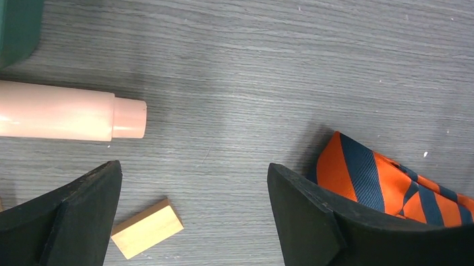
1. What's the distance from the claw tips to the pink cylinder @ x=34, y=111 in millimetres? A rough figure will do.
96 mm
